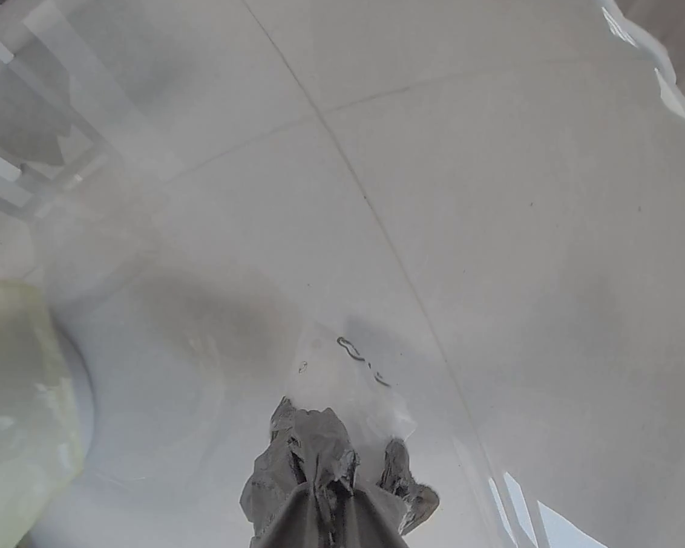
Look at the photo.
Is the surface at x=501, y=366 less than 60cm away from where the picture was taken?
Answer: Yes.
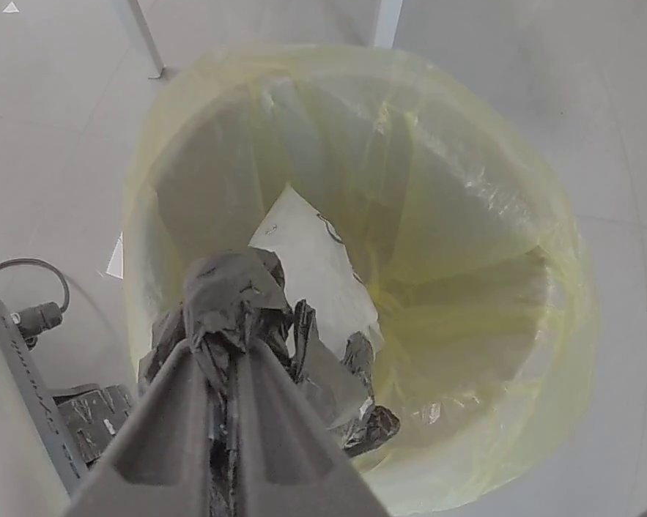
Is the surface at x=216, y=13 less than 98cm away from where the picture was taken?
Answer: Yes.
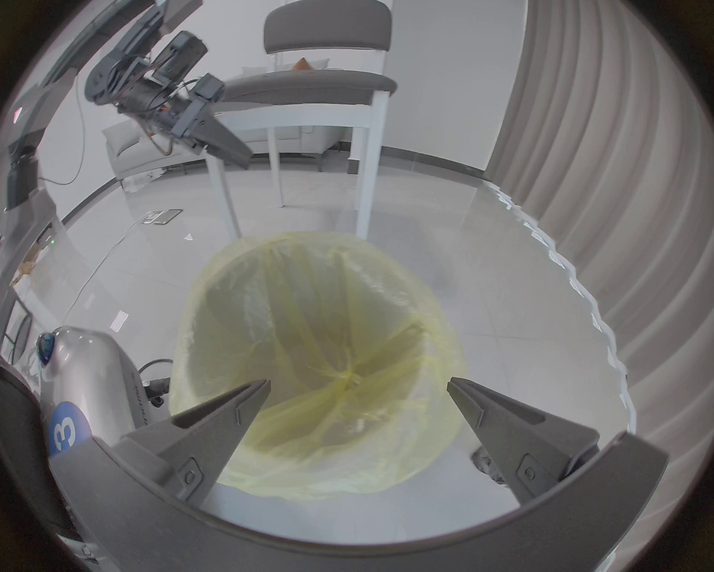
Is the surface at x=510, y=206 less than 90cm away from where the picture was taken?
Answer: No.
